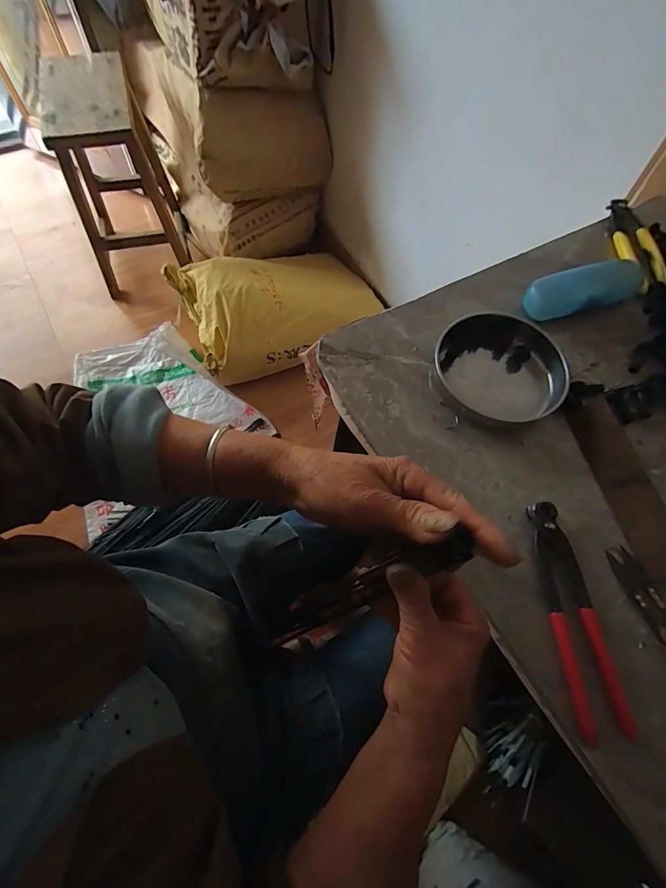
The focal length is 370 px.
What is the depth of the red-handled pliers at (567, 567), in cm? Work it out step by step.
Opposite edges: (548, 501), (622, 732)
True size parallel to the image plane ≈ 21.6 cm
Size in the image = √((622 − 548)² + (732 − 501)²) = 243 px
Depth = focal length × true size ÷ size in the image = 370 × 21.6 ÷ 243 = 32.9 cm
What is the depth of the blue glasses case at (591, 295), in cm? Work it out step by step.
Opposite edges: (521, 305), (644, 274)
True size parallel to the image plane ≈ 15.3 cm
Size in the image = √((644 − 521)² + (305 − 274)²) = 127 px
Depth = focal length × true size ÷ size in the image = 370 × 15.3 ÷ 127 = 44.6 cm
